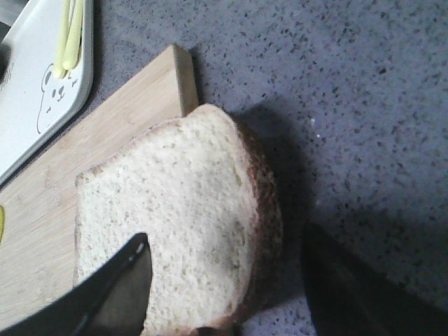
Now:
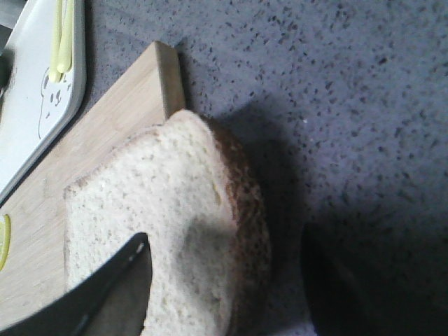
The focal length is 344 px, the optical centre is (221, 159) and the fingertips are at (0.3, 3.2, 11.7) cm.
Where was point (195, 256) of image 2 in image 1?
[215, 231]
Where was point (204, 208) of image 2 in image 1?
[226, 189]
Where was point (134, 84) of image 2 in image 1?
[150, 82]
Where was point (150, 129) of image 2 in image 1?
[172, 120]
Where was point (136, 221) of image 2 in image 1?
[155, 203]
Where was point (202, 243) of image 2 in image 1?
[223, 219]
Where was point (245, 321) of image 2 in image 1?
[262, 284]
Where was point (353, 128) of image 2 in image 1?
[355, 126]
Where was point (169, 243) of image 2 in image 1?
[189, 221]
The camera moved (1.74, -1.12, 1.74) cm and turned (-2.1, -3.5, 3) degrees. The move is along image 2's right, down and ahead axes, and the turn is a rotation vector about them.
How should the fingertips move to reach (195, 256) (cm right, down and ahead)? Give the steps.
Same point in image 1: (215, 231)
Lens distortion: small
With the camera's turn undone = (215, 231) rotated by (2.1, 3.5, -3) degrees = (239, 218)
Shift in x = 239 - 195 = 44 px
Pixels from centre = 239 - 221 = 18 px
Depth = (focal length · move right - pixels from centre · move ahead) / shift = (344 · 1.74 - 18 · 1.74) / 44 = (598.56 - 31.32) / 44 = 567.24 / 44 = 12.9 cm
Right of the camera = (x - centre x) · depth / focal length = (195 - 221) · 12.9 / 344 = -1.0 cm
Down from the camera = (y - centre y) · depth / focal length = (256 - 159) · 12.9 / 344 = 3.6 cm
Offset = (right, down, depth) - fingertips = (-1.0, 3.6, 12.9) - (0.3, 3.2, 11.7) = (-1.3, 0.4, 1.2) cm
If I closed now, would that point be between the fingertips? maybe
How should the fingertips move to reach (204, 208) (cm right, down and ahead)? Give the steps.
Same point in image 1: (226, 189)
Lens distortion: small
With the camera's turn undone = (226, 189) rotated by (2.1, 3.5, -3) degrees = (248, 176)
Shift in x = 248 - 204 = 44 px
Pixels from centre = 248 - 221 = 27 px
Depth = (focal length · move right - pixels from centre · move ahead) / shift = (344 · 1.74 - 27 · 1.74) / 44 = (598.56 - 46.98) / 44 = 551.58 / 44 = 12.5 cm
Right of the camera = (x - centre x) · depth / focal length = (204 - 221) · 12.5 / 344 = -0.6 cm
Down from the camera = (y - centre y) · depth / focal length = (208 - 159) · 12.5 / 344 = 1.8 cm
Offset = (right, down, depth) - fingertips = (-0.6, 1.8, 12.5) - (0.3, 3.2, 11.7) = (-0.9, -1.4, 0.8) cm
If I closed now, would that point be between the fingertips? maybe
